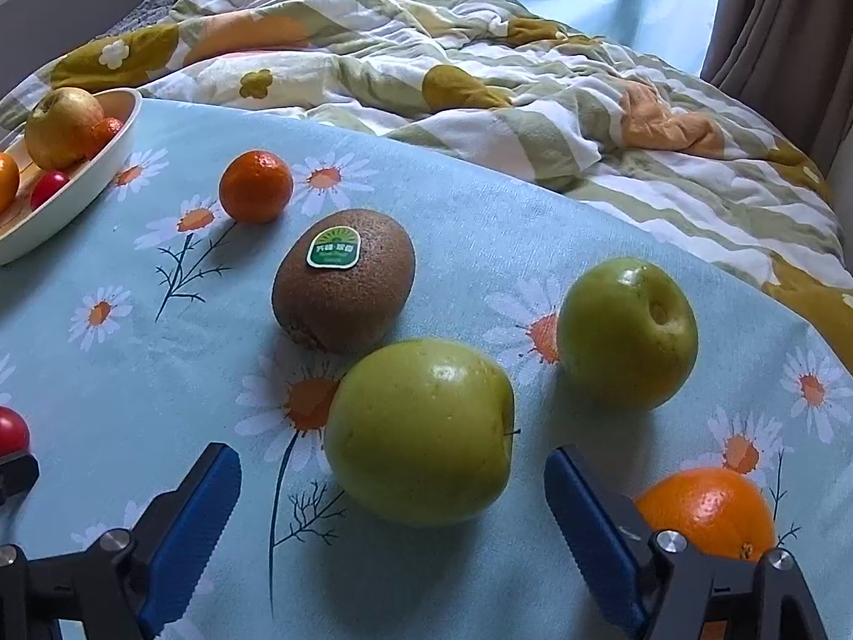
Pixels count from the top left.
<question>I'm about to grab the kiwi. How wide is it? Report lengths in inches. Just the number.</question>
<answer>1.8</answer>
<question>Please work out how wide the green apple near [421, 419] is. Report lengths in inches. Just the number.</question>
<answer>1.9</answer>
<question>Depth estimate for the green apple near [421, 419], please. Report lengths in inches. Just the number.</question>
<answer>4.0</answer>
